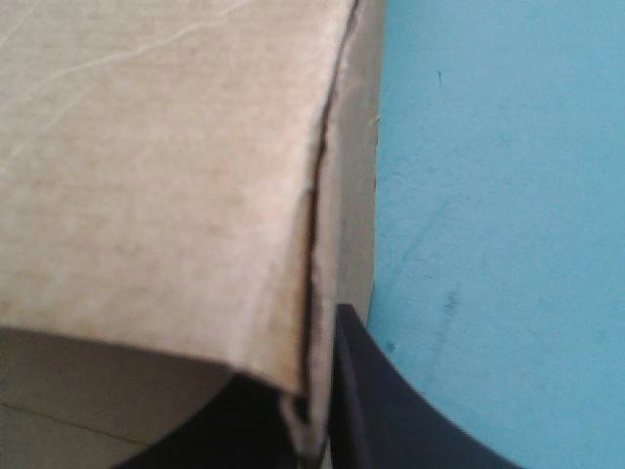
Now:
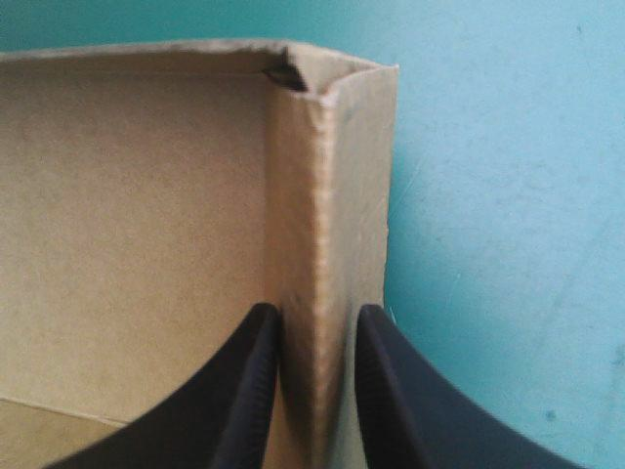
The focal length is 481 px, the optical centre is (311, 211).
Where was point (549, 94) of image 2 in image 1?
[413, 112]
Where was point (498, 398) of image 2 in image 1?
hidden
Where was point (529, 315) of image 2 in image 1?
[383, 265]
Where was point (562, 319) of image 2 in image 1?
[407, 269]
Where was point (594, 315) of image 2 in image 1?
[432, 268]
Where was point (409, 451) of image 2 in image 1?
on the gripper
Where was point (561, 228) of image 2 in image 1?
[413, 202]
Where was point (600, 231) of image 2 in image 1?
[441, 206]
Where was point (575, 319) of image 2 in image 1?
[418, 270]
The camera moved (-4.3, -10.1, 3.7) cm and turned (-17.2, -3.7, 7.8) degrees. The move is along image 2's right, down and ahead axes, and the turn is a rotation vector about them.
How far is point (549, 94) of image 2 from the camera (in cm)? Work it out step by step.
In image 1: (413, 112)
Lens distortion: small
Corrected for the turn = (413, 112) rotated by (17.2, 3.7, -7.8) degrees = (434, -75)
Parallax in y = -75 - 94 = -169 px
Pixels from centre = -75 - 211 = -286 px
Depth = (focal length × move down - pixels from centre × move ahead) / parallax = (481 × (-10.1) - (-286) × 3.7) / (-169) = (-4858.1 - (-1058.2)) / (-169) = -3799.9 / (-169) = 22.5 cm
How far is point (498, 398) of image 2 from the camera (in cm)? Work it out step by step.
In image 1: hidden, so can't triangulate
Depth by eye ≈ 21.5 cm
